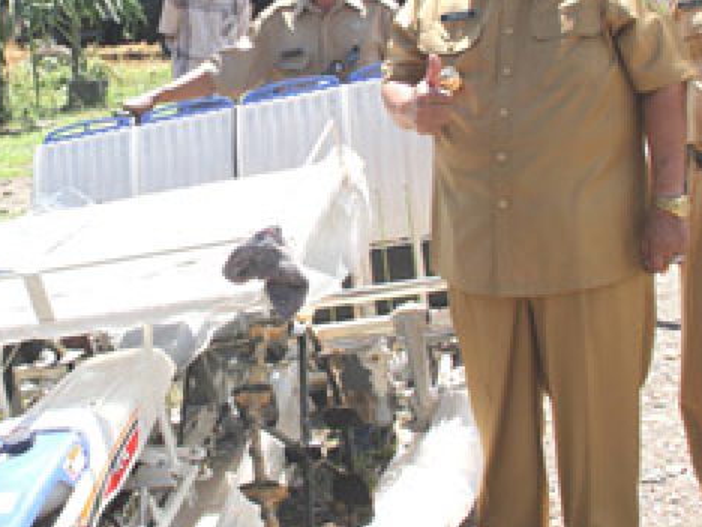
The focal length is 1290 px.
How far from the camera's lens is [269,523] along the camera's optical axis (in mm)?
3359

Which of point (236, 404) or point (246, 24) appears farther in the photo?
point (246, 24)

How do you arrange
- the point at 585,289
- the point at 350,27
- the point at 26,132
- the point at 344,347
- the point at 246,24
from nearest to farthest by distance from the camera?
the point at 585,289, the point at 344,347, the point at 350,27, the point at 246,24, the point at 26,132

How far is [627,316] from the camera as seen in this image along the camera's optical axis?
3.37m

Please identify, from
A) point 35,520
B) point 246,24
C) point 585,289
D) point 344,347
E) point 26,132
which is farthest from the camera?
point 26,132

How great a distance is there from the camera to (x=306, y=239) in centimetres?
323

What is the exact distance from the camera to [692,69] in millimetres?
3292

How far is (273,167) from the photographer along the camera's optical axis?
4.85 m

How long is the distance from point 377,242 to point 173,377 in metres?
1.89

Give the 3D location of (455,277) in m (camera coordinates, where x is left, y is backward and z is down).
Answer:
(-0.26, -3.45, 0.03)

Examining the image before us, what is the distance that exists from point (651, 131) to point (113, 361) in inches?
57.5

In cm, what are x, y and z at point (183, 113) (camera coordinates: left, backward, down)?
(66, -511, -60)

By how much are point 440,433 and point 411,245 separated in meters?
1.11

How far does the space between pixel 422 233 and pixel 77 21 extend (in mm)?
12593

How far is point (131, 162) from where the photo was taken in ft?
15.8

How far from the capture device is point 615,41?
3.25 m

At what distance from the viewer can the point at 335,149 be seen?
400cm

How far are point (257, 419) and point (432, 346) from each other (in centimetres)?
150

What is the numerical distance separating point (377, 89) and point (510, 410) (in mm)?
1743

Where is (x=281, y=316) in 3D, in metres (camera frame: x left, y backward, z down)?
(0.15, -2.83, 0.11)

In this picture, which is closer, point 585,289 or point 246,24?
point 585,289

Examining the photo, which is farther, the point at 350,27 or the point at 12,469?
the point at 350,27

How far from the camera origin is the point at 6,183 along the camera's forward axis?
1007cm
